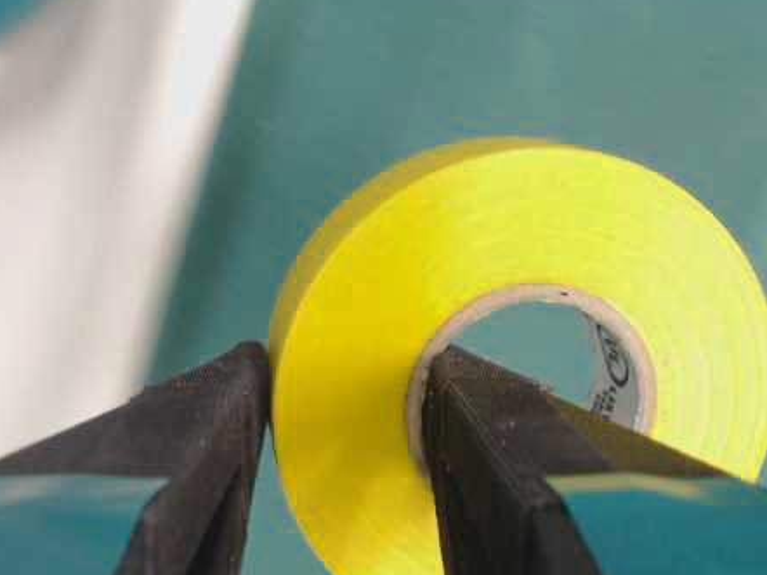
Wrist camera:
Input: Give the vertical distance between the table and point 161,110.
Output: 4.0 cm
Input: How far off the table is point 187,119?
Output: 3.9 cm
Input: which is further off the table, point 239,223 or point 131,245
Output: Point 131,245
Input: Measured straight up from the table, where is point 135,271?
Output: 3.8 cm
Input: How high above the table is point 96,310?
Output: 3.1 cm
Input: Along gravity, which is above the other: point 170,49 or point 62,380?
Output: Point 170,49
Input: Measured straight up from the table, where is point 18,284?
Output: 0.0 cm
